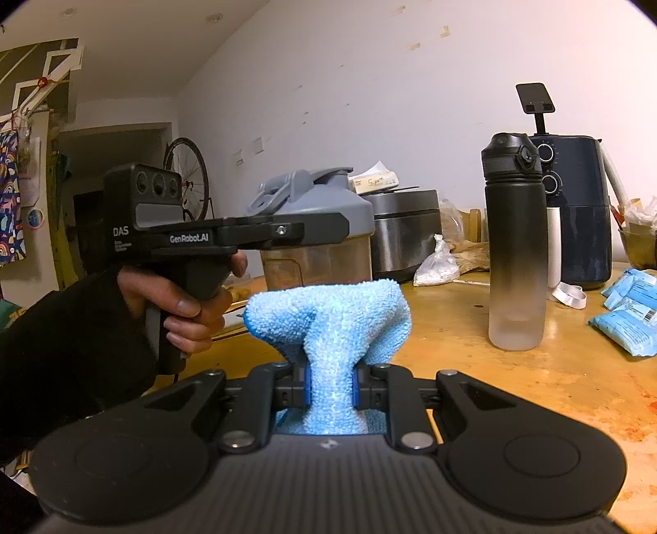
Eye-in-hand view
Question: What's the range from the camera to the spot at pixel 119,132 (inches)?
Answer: It's roughly 86.0 inches from the lens.

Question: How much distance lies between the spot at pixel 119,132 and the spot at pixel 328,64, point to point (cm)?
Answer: That's roughly 226.7 centimeters.

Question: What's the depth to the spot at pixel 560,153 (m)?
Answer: Depth: 0.384 meters.

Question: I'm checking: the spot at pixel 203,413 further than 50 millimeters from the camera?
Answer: yes

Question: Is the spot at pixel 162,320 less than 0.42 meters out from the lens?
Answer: yes

